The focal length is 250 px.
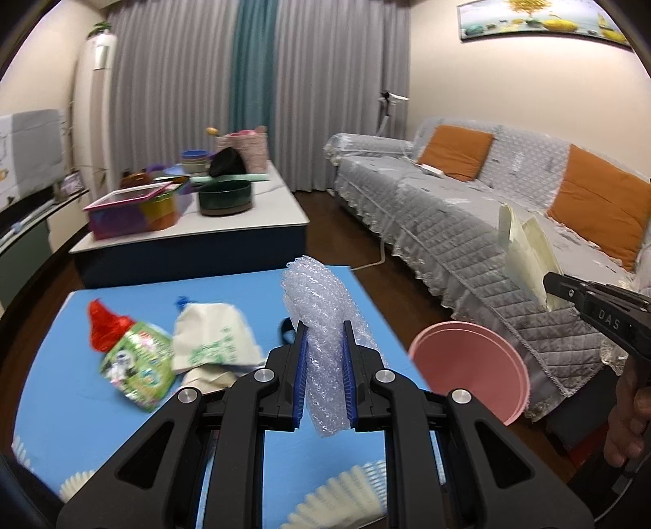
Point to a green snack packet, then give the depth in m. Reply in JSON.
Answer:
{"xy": [138, 370], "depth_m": 0.237}

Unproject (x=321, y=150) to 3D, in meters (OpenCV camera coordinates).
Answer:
(-0.042, -1.084, 2.192)

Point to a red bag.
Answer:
(108, 325)

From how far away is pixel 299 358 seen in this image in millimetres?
88

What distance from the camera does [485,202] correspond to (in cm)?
82.5

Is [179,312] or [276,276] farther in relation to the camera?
[276,276]

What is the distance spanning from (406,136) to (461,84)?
946mm

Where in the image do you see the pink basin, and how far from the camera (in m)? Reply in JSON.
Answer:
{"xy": [467, 362], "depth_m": 0.461}

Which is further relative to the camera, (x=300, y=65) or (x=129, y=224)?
(x=300, y=65)

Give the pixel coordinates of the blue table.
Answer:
[61,357]

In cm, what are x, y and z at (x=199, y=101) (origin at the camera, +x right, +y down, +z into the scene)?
(-109.8, -142.6, 163.3)

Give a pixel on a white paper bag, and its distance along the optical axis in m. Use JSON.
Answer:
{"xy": [211, 337], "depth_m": 0.277}

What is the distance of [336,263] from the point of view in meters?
1.23

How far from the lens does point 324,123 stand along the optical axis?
2.06 m

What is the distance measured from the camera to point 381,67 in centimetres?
188.6

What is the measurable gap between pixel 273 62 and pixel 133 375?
2396 millimetres

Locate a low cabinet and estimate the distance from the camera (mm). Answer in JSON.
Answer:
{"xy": [195, 240], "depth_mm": 455}

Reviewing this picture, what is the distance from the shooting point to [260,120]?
185.3cm

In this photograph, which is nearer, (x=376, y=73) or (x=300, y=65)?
(x=300, y=65)

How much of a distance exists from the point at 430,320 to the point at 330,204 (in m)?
1.42

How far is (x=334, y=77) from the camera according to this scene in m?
1.85

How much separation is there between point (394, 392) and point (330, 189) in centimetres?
245.2

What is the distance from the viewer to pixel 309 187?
2362mm
